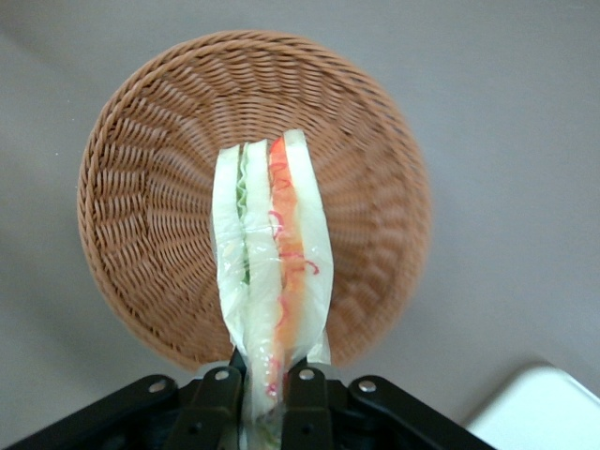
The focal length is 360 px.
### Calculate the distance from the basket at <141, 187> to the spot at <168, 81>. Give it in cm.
approx 10.4cm

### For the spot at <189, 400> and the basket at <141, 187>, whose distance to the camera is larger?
The basket at <141, 187> is farther.

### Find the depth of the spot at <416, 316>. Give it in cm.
35.4cm from the camera.

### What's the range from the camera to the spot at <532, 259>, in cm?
Somewhere near 33.6cm.

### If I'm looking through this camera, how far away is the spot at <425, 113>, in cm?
Close to 32.3cm.

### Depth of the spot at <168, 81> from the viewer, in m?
It's about 0.293m away.

